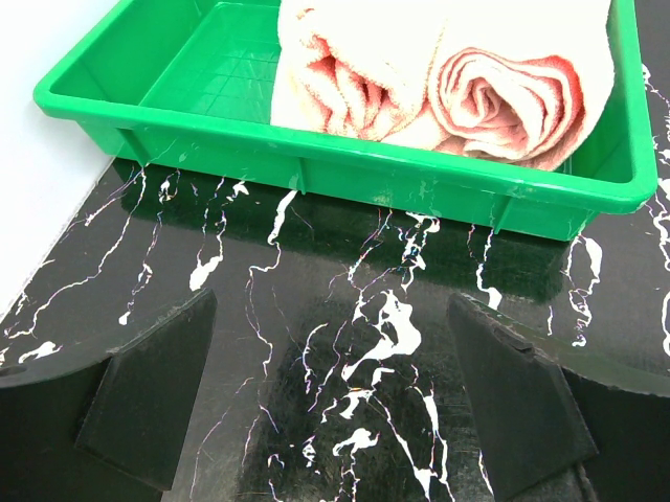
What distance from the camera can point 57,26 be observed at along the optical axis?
28.7 centimetres

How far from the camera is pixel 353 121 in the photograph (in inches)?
9.85

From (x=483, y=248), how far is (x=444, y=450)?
4.76 inches

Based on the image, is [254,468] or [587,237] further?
[587,237]

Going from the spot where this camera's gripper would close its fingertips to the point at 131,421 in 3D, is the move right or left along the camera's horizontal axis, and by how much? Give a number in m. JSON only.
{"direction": "left", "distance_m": 0.044}

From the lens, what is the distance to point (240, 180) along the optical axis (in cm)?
29.6

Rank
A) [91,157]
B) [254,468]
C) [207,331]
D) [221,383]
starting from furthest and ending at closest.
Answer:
1. [91,157]
2. [221,383]
3. [254,468]
4. [207,331]

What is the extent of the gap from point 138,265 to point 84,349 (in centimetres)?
19.0

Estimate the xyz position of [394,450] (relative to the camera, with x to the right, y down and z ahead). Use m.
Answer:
(0.028, 0.096, 0.199)

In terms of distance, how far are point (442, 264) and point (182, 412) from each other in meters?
0.176

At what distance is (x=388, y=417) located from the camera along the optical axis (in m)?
0.207

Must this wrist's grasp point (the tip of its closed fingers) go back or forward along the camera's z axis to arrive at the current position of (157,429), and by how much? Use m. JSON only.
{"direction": "back", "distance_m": 0.046}

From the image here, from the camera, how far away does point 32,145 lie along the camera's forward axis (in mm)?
284

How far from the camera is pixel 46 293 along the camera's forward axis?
0.847ft

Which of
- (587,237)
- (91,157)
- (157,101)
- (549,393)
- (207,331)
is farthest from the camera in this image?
(157,101)

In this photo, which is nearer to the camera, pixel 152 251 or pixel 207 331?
pixel 207 331

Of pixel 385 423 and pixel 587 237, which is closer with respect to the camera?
pixel 385 423

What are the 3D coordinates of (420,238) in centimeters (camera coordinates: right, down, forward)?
(5.3, -1.0, 26.1)

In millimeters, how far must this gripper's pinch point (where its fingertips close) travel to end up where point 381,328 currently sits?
90

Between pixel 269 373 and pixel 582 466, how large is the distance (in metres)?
0.174

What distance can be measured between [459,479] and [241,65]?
352mm

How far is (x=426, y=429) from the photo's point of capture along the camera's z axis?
20.3cm

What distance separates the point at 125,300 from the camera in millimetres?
252

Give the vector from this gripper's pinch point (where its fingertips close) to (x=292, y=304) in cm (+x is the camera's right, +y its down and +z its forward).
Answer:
(-2.4, 1.0, 9.4)

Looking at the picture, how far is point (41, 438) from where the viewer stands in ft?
0.206

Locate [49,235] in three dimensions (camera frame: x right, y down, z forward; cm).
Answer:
(-20.0, -1.3, 28.2)
